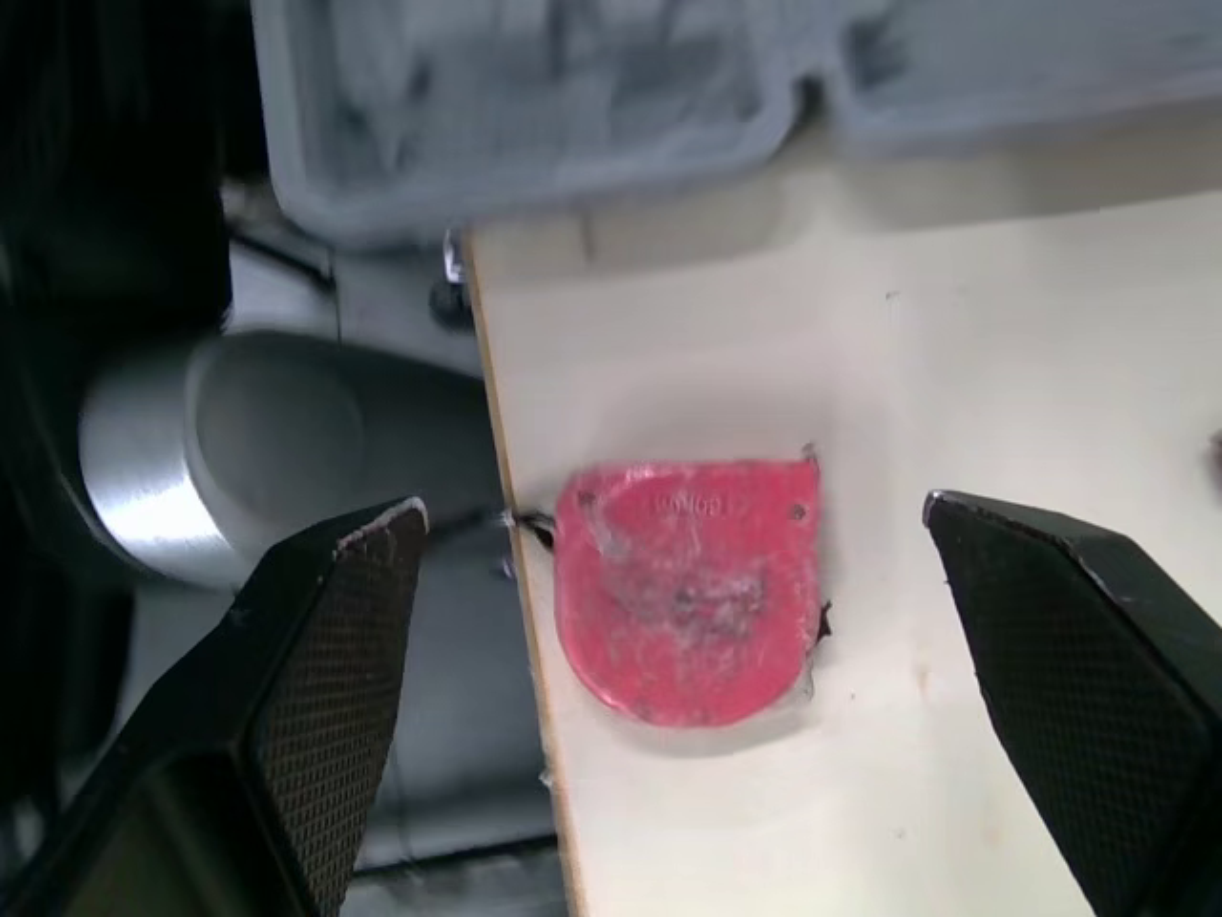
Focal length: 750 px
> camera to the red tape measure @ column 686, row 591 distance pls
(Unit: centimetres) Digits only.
16.0
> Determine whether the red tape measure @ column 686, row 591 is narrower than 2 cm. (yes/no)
No
